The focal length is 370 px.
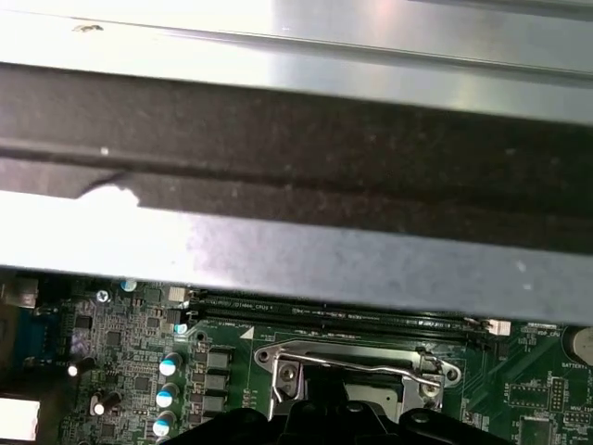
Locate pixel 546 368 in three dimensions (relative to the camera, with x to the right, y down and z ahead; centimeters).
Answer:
(12.6, 7.1, 18.3)

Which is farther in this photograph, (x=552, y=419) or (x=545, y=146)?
(x=552, y=419)

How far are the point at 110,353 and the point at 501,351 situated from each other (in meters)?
0.189

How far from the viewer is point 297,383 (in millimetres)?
175

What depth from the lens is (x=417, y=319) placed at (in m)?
0.181

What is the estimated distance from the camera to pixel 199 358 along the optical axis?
7.11 inches

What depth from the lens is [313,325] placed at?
0.181m

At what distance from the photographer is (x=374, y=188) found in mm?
33

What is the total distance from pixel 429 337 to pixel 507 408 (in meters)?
0.054

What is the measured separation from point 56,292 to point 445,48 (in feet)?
0.791

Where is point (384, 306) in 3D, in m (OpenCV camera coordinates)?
(0.008, 0.007, 0.034)

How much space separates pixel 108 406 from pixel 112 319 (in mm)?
40

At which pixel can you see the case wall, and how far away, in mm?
(296,251), 34 mm

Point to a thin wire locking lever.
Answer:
(371,368)

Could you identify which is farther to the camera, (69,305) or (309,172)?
(69,305)

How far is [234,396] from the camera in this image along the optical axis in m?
0.181

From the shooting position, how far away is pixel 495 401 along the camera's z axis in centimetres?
18.3

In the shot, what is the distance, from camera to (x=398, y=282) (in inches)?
1.33

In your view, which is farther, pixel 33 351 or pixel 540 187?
pixel 33 351
